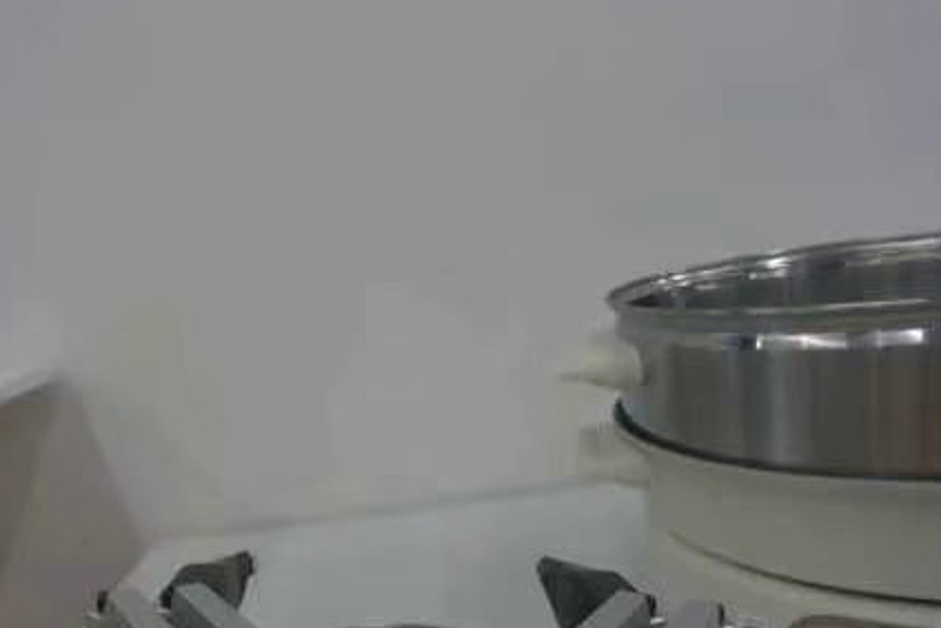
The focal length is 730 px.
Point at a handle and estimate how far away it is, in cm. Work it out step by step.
Location: (604, 365)
Edges: (578, 353), (641, 367)
Apparent size = sqrt((641 - 578)^2 + (367 - 353)^2) = 65 px
True size: about 3.6 cm
Distance from the camera = focal length * true size / apparent size = 730 * 3.6 / 65 = 40.4 cm
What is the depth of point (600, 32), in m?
0.656
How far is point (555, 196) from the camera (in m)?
0.688
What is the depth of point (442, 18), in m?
0.668
